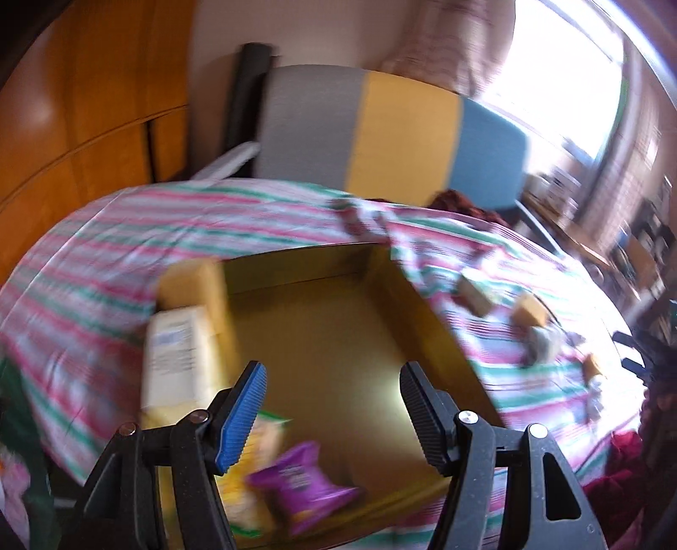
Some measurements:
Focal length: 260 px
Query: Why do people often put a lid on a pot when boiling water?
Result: A lid keeps the heat in, so the water boils faster.
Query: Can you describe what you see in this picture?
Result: I see an open gold-coloured box with a few packets inside it, standing on a striped bed cover, with a grey, yellow and blue headboard and a bright window behind.
Query: What's the distance from my viewpoint to the point located at (178,356)?
Result: Somewhere near 18.1cm.
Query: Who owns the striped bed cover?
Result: I can't tell who owns it from the photo.
Query: Which of the purple packet located at (301,482) and the cardboard box located at (427,304) is at the greater distance from the camera?
Result: The cardboard box, by depth.
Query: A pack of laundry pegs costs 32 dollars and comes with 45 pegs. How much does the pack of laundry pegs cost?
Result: 32 dollars
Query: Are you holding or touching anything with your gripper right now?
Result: No, my gripper is open and isn't holding anything.
